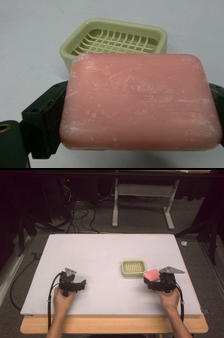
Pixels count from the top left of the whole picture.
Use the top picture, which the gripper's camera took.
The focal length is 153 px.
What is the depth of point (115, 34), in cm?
21.6
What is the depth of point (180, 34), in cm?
22.7
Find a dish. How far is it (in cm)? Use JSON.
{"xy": [114, 40], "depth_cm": 21.6}
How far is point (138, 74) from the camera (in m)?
0.076
